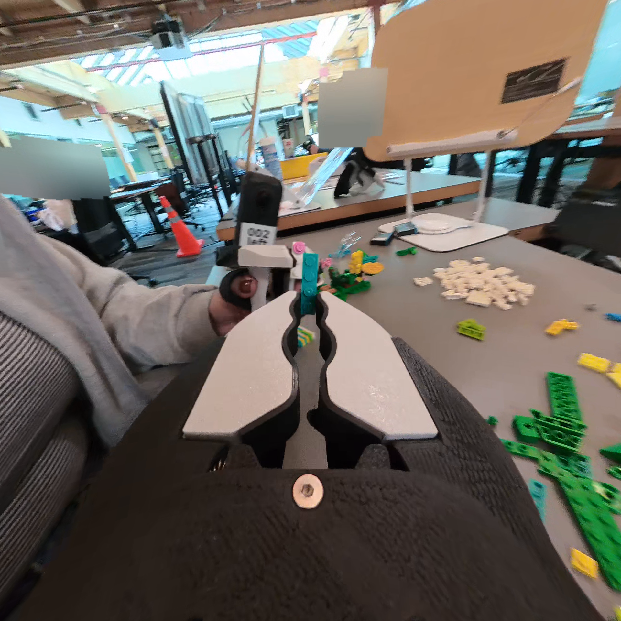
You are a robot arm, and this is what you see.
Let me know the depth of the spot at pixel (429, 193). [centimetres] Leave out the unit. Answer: 71.7
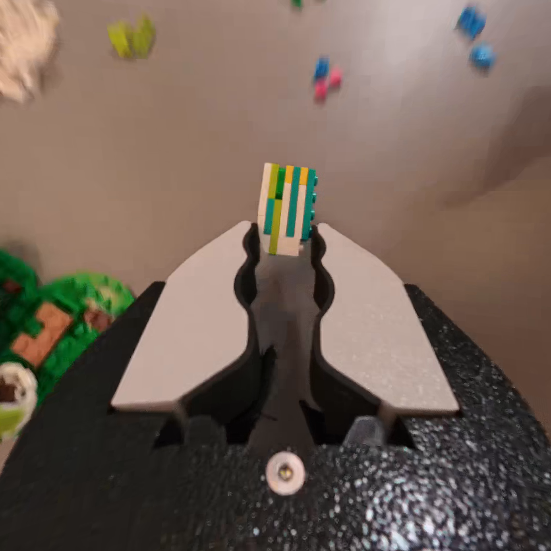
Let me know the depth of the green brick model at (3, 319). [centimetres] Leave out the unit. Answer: 15.5
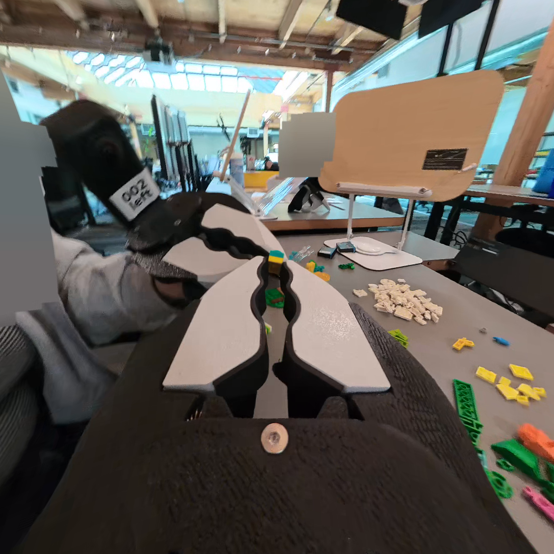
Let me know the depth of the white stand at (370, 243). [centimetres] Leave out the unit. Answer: 67.5
